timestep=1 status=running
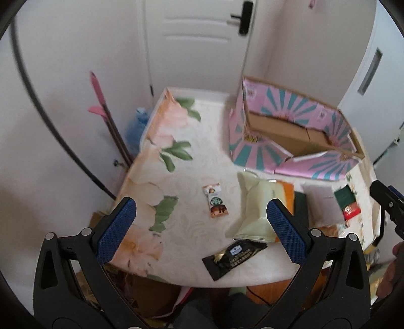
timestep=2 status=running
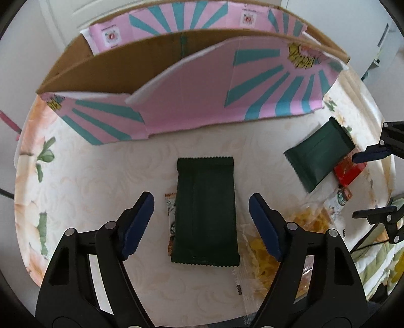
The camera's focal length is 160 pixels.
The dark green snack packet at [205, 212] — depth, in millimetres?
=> 116 millimeters
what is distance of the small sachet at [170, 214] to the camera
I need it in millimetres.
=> 127 millimeters
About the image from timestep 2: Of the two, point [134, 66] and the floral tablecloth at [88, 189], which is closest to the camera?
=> point [134, 66]
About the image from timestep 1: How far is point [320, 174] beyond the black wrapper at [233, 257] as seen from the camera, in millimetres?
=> 87 millimeters
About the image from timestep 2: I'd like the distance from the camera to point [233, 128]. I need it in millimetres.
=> 163 millimeters
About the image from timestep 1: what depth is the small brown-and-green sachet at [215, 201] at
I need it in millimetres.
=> 248 millimeters
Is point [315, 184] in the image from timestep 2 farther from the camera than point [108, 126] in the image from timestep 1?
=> no
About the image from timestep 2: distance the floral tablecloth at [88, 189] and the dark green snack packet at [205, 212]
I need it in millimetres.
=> 129 millimeters
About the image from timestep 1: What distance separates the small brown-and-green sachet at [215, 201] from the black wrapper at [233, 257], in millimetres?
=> 97 millimeters
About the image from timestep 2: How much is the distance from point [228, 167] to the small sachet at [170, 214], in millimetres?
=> 67 millimeters
